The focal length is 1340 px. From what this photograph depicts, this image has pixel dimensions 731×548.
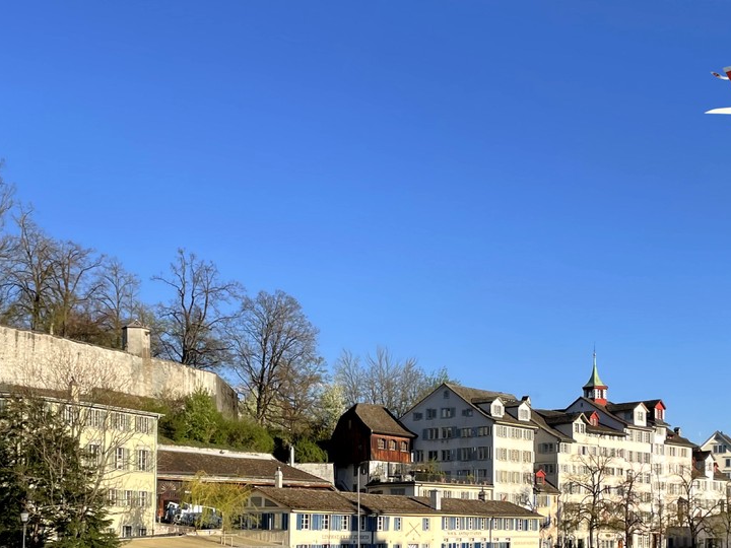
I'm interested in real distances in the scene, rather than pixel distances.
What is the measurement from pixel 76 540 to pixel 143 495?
14.1 meters

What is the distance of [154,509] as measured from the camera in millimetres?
77275

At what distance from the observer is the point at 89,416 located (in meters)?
72.7

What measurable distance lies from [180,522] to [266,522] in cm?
507

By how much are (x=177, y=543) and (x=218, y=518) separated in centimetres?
750

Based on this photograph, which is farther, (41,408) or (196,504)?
(196,504)

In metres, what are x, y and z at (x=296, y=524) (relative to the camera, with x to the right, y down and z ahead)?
(-4.05, 14.85, 79.59)

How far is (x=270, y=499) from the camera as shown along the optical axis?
80.1m

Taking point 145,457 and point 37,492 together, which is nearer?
point 37,492

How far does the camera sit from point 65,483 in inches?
2520

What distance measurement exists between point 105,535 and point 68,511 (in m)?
2.04

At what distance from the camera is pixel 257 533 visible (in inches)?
3109

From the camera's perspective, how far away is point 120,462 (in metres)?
75.3

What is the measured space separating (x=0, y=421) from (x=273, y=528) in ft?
64.1

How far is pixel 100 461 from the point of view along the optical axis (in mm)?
71436

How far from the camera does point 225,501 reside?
77.3m

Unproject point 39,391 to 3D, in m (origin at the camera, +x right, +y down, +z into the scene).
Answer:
(-18.10, 6.52, 75.35)

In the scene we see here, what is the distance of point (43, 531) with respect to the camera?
64.9 m

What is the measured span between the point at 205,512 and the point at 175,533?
7.88ft

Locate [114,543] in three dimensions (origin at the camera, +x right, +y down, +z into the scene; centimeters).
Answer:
(-1189, 1278, 6409)

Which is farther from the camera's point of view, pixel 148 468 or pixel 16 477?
pixel 148 468
